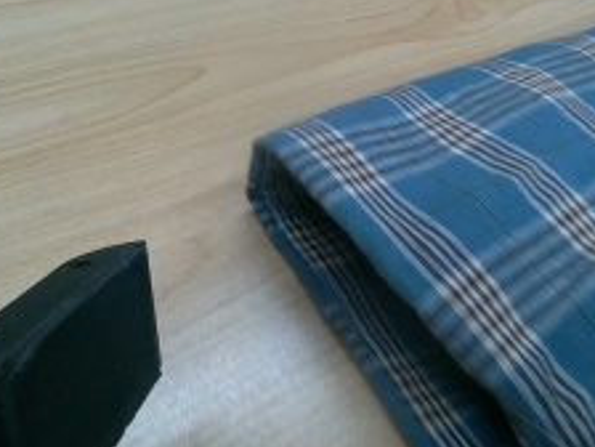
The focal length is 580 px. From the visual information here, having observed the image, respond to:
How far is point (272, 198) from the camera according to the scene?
0.493 feet

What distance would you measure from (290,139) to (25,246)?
6.8 centimetres

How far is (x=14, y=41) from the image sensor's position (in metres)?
0.187

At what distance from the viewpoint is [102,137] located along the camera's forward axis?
16.5cm

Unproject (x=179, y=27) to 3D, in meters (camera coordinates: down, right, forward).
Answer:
(-0.064, -0.038, 0.197)

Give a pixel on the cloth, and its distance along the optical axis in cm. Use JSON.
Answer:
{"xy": [591, 222], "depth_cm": 12.6}

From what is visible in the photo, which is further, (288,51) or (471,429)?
(288,51)

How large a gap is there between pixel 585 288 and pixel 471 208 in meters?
0.030

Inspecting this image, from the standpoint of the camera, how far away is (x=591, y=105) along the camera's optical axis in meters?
0.164

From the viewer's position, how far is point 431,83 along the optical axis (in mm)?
164

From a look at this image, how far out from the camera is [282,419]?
121 mm

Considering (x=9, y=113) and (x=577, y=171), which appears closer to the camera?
(x=577, y=171)

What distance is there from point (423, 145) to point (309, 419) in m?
0.071

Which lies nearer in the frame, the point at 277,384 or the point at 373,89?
the point at 277,384

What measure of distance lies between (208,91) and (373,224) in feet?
0.262

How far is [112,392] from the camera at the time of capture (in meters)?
0.081

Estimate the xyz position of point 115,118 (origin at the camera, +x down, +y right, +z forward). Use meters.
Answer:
(-0.030, -0.051, 0.170)

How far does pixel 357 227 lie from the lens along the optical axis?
12.5 cm
